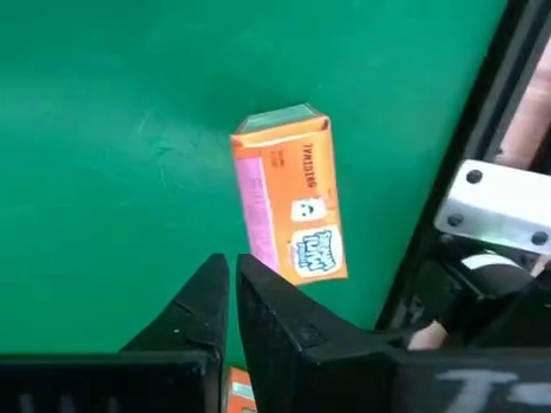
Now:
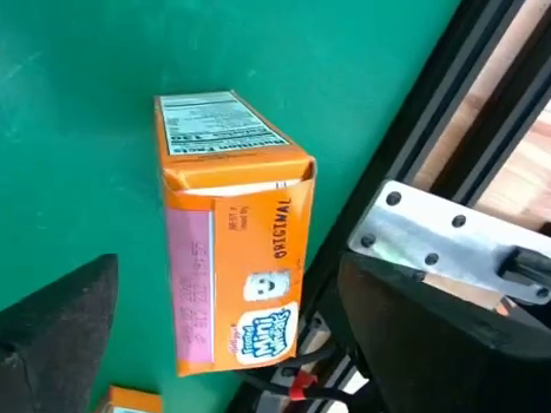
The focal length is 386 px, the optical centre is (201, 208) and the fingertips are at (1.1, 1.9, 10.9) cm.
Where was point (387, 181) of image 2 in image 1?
[464, 161]
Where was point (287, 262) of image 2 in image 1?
[319, 190]
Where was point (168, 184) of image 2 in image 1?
[233, 145]
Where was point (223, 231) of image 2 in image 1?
[269, 169]
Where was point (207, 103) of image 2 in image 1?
[281, 111]
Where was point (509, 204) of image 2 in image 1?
out of view
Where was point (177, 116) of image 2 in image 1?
[255, 121]
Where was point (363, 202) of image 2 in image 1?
[444, 184]
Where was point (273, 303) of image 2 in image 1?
[315, 224]
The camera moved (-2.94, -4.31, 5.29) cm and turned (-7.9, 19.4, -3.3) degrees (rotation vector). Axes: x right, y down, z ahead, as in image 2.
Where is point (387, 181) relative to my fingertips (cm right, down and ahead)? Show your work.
In image 1: (464, 161)
Lens distortion: small
With the camera's turn undone = (464, 161) rotated by (7.9, -19.4, 3.3) degrees = (310, 126)
Parallax in x = 310 - 387 = -77 px
Pixels from centre = 310 - 201 = 109 px
Depth = (focal length × move right - pixels from centre × move ahead) / parallax = (386 × (-2.94) - 109 × 5.29) / (-77) = (-1134.84 - 576.61) / (-77) = -1711.45 / (-77) = 22.2 cm
Right of the camera = (x - centre x) × depth / focal length = (387 - 201) × 22.2 / 386 = 10.7 cm
Down from the camera = (y - centre y) × depth / focal length = (181 - 208) × 22.2 / 386 = -1.6 cm
Offset = (right, down, depth) - fingertips = (10.7, -1.6, 22.2) - (1.1, 1.9, 10.9) = (9.6, -3.5, 11.3) cm
Between the fingers? no
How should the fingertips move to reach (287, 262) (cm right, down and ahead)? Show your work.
In image 1: (319, 190)
Lens distortion: small
With the camera's turn undone = (319, 190) rotated by (7.9, -19.4, 3.3) degrees = (188, 140)
Parallax in y = 140 - 262 = -122 px
Pixels from centre = 140 - 208 = -68 px
Depth = (focal length × move down - pixels from centre × move ahead) / parallax = (386 × (-4.31) - (-68) × 5.29) / (-122) = (-1663.66 - (-359.72)) / (-122) = -1303.94 / (-122) = 10.7 cm
Right of the camera = (x - centre x) × depth / focal length = (287 - 201) × 10.7 / 386 = 2.4 cm
Down from the camera = (y - centre y) × depth / focal length = (262 - 208) × 10.7 / 386 = 1.5 cm
Offset = (right, down, depth) - fingertips = (2.4, 1.5, 10.7) - (1.1, 1.9, 10.9) = (1.3, -0.4, -0.2) cm
Between the fingers? yes
